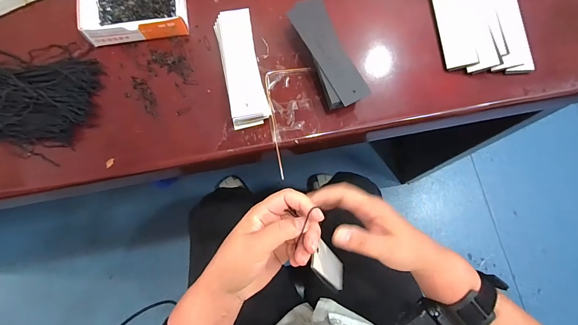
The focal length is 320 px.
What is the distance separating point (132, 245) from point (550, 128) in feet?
4.75

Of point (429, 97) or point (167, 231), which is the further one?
point (167, 231)

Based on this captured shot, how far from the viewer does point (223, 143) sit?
13.74 inches

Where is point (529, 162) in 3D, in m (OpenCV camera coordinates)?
(0.816, 0.001, 1.083)

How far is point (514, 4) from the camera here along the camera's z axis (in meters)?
0.37

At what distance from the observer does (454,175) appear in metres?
1.07

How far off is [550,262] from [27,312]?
161.1cm

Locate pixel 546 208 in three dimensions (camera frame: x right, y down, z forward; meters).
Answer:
(0.839, 0.148, 1.036)

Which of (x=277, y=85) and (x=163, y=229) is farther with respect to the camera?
(x=163, y=229)

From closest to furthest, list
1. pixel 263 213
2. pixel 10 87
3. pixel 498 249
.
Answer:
pixel 263 213 < pixel 10 87 < pixel 498 249

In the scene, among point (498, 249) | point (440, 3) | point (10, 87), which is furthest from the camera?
point (498, 249)

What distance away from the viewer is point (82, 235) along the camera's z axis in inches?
40.45

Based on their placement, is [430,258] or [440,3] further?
[440,3]

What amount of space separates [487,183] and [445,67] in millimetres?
874

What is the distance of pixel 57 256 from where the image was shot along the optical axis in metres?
1.01

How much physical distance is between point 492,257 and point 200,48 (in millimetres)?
1060

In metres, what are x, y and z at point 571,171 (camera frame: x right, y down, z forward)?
(0.952, 0.032, 1.073)

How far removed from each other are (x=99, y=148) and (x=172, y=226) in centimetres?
75.1

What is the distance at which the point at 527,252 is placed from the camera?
100.3 centimetres

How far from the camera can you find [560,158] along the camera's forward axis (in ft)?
3.56

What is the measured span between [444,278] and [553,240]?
38.57 inches

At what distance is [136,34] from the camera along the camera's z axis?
36.5cm

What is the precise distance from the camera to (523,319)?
31.7 centimetres
